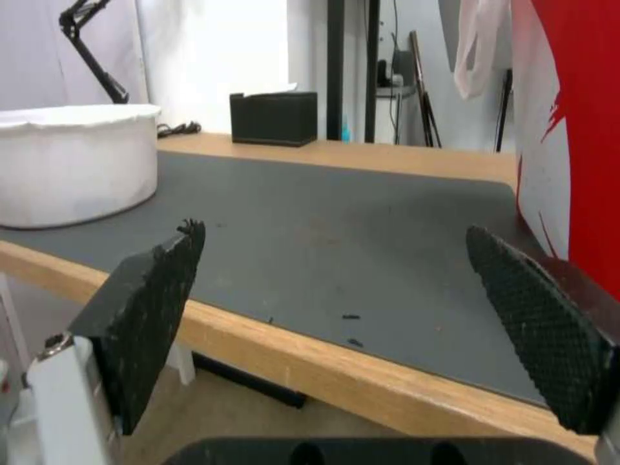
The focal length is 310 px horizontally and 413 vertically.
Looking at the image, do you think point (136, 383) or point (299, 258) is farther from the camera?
point (299, 258)

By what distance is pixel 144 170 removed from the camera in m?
0.431

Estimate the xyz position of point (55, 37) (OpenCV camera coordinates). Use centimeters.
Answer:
(-88.8, -51.8, 108.2)

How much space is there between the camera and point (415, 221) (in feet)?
1.312

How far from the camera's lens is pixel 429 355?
21.6cm

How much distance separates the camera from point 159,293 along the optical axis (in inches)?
3.77

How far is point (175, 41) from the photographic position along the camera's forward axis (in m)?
0.985

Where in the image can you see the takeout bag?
[571, 128]

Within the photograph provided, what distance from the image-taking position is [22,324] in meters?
1.036

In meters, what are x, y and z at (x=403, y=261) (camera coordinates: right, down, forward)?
(0.094, 0.019, 0.322)

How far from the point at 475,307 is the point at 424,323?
0.158 ft

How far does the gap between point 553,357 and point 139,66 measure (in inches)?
47.39

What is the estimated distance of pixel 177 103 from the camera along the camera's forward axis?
3.423 feet

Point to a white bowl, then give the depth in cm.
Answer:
[74,165], 35.6 cm

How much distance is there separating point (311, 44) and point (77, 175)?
0.795 meters

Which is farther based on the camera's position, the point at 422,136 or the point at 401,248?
the point at 422,136

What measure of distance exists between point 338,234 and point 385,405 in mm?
190

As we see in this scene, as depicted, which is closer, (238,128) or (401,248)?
(401,248)

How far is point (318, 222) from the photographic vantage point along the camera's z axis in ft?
1.317

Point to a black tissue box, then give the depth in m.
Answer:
(274, 119), 0.781 m
